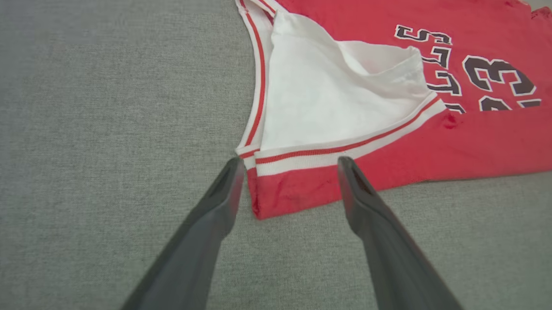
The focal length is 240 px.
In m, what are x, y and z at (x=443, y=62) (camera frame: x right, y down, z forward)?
(0.170, -0.094, 0.227)

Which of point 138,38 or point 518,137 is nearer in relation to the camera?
point 138,38

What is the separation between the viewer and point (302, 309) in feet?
0.496

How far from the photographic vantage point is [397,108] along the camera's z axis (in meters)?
0.178

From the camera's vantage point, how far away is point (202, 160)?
164mm

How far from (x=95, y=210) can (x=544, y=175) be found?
37.4cm

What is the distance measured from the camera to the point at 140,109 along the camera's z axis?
0.169 metres

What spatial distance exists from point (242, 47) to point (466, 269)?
0.251 metres

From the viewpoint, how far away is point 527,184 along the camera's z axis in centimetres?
20.0

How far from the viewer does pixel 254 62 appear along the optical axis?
0.195 m

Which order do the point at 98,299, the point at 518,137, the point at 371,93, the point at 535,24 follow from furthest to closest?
the point at 535,24 → the point at 518,137 → the point at 371,93 → the point at 98,299

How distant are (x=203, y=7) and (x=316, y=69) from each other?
0.119 metres

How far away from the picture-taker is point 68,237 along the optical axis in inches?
5.56

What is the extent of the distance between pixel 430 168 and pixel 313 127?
9.9cm

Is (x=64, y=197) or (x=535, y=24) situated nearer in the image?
(x=64, y=197)

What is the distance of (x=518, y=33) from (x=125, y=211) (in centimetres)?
46.4

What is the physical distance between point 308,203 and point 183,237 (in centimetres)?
10.4

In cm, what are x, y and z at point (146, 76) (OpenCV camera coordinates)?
(-9.7, -5.9, 17.7)

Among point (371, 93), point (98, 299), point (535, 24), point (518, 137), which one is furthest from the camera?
point (535, 24)

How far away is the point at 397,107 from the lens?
0.178 m

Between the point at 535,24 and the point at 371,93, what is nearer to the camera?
the point at 371,93

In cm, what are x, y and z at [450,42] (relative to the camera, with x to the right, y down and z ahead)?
(18.8, -12.2, 24.0)

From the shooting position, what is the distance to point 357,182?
0.288 ft
